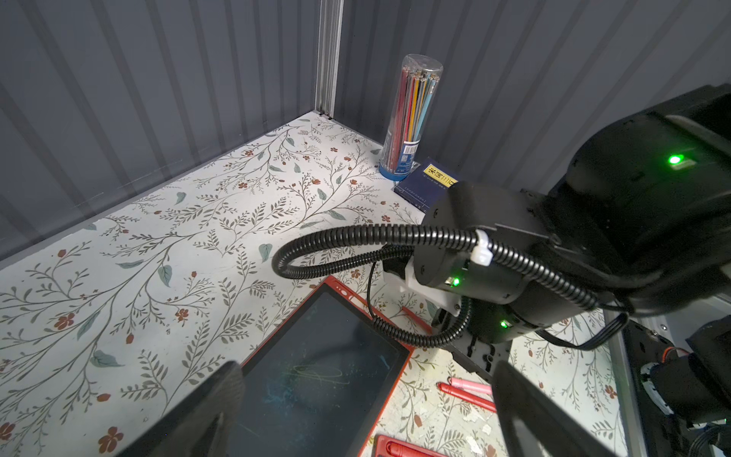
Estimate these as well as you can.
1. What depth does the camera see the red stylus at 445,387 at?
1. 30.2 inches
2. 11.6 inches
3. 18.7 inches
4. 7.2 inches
2
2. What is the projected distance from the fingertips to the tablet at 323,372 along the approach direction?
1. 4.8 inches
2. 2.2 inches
1
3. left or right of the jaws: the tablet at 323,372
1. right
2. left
2
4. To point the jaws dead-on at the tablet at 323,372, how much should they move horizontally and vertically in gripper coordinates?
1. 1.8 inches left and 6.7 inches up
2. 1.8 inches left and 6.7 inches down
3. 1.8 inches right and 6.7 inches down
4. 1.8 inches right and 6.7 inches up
2
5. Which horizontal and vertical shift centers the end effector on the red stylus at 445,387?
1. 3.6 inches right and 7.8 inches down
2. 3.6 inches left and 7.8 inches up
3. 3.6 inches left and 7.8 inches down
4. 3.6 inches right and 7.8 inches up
1
